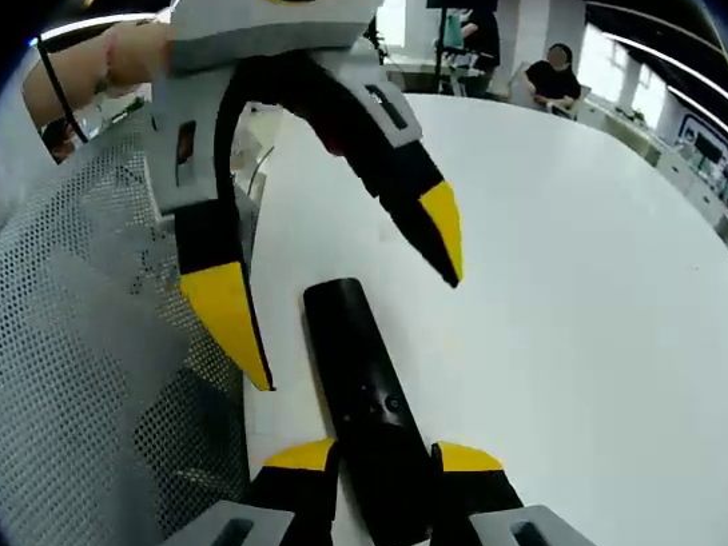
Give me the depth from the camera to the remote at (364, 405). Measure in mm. 114 millimeters
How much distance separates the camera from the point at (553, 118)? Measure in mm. 631 millimeters
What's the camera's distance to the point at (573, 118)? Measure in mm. 1457 millimeters
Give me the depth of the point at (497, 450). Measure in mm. 109 millimeters
